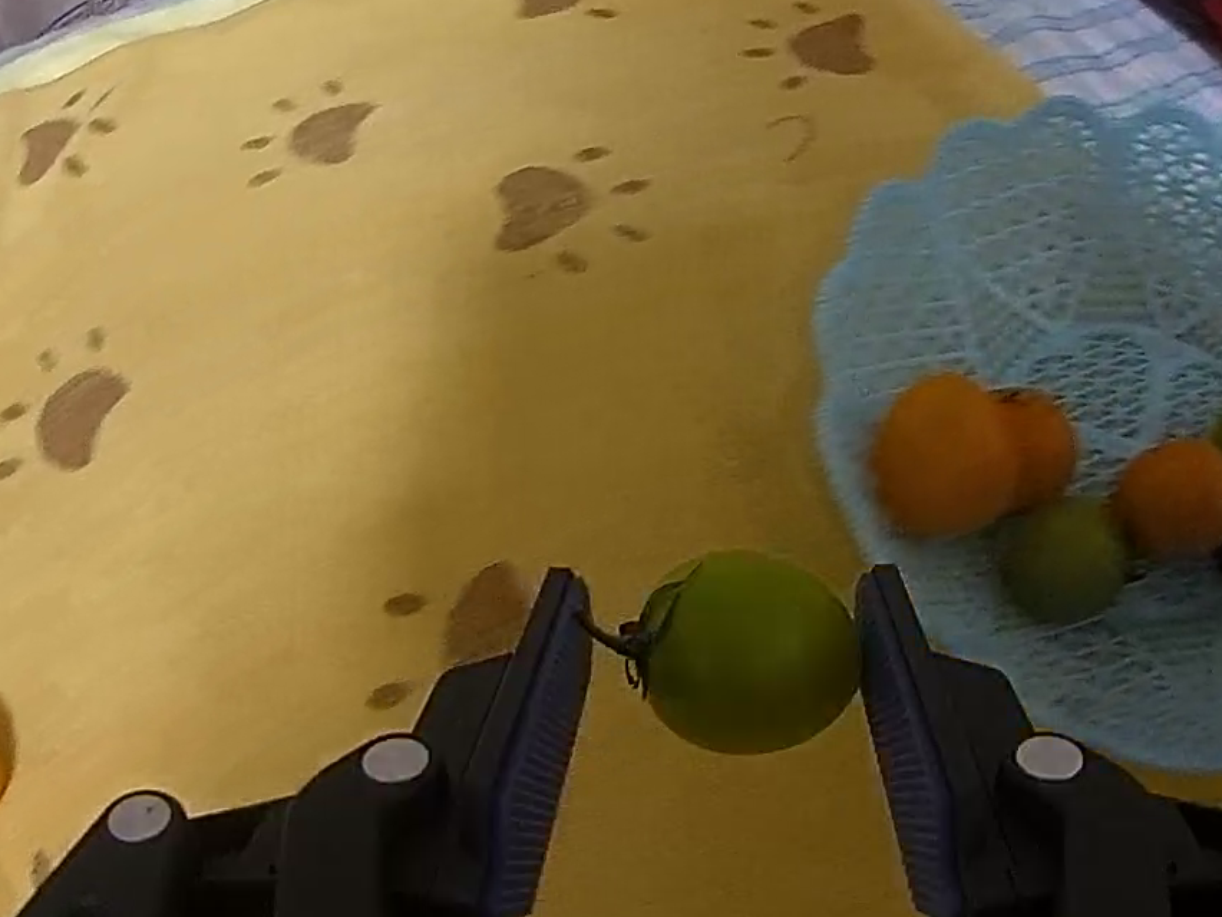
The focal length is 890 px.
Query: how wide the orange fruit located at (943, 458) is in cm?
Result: 4 cm
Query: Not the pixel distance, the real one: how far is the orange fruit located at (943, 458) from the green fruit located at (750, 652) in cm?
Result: 12 cm
